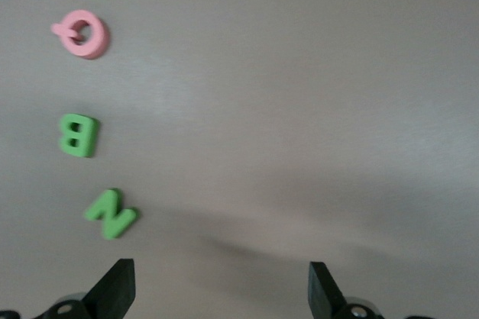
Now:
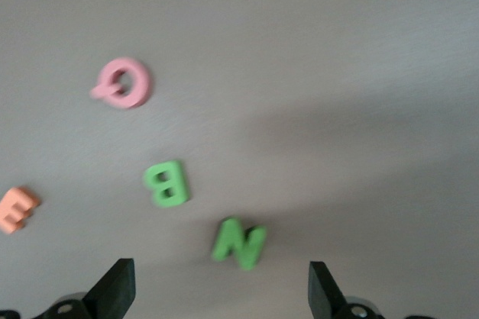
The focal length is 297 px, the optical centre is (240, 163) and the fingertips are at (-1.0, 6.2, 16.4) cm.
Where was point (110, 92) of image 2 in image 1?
[67, 35]
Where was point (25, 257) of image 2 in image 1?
out of view
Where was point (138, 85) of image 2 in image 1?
[93, 41]
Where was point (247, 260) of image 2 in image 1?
[110, 231]
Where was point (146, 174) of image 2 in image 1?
[63, 117]
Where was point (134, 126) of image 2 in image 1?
[75, 73]
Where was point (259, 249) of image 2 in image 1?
[123, 227]
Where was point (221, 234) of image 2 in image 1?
[98, 199]
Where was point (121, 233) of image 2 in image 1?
[20, 156]
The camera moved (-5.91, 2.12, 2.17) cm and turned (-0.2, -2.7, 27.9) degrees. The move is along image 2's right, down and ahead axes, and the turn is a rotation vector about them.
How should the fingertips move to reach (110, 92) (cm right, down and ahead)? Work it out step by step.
Match in image 1: (67, 35)
Lens distortion: small
With the camera's turn undone = (67, 35) rotated by (0.2, 2.7, -27.9) degrees = (46, 127)
Shift in x = 46 − 110 = -64 px
Pixels from centre = 46 − 240 = -194 px
Depth = (focal length × move right − pixels from centre × move ahead) ÷ shift = (297 × (-5.91) − (-194) × 2.17) ÷ (-64) = (-1755.27 − (-420.98)) ÷ (-64) = -1334.29 ÷ (-64) = 20.8 cm
Right of the camera = (x − centre x) × depth ÷ focal length = (110 − 240) × 20.8 ÷ 297 = -9.1 cm
Down from the camera = (y − centre y) × depth ÷ focal length = (92 − 163) × 20.8 ÷ 297 = -5.0 cm
Offset = (right, down, depth) − fingertips = (-9.1, -5.0, 20.8) − (-1.0, 6.2, 16.4) = (-8.1, -11.2, 4.4) cm
Between the fingers? no
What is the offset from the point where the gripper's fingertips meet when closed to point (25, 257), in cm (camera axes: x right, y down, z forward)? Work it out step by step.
Match in image 1: out of view, so can't triangulate
Depth ≈ 23.0 cm
Right of the camera ≈ -16.9 cm
Down from the camera ≈ 7.4 cm
Offset = (right, down, depth) − fingertips = (-16.9, 7.4, 23.0) − (-1.0, 6.2, 16.4) = (-15.9, 1.2, 6.6) cm
Between the fingers? no
